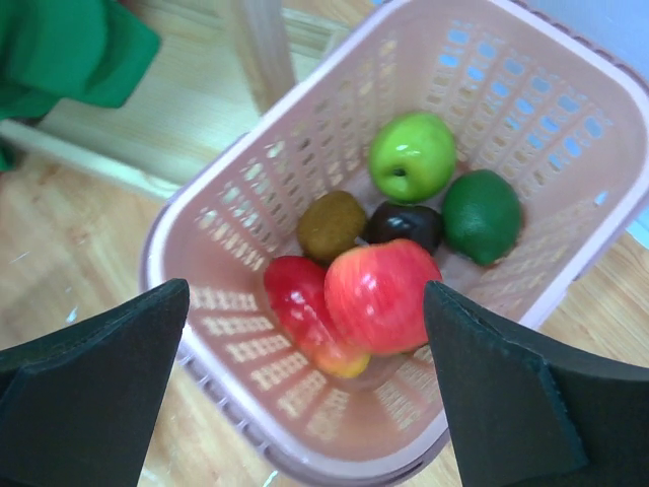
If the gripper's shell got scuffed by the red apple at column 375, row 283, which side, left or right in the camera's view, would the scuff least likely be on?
Left
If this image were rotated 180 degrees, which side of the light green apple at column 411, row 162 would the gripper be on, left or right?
Right
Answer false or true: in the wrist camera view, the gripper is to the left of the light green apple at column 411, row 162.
True
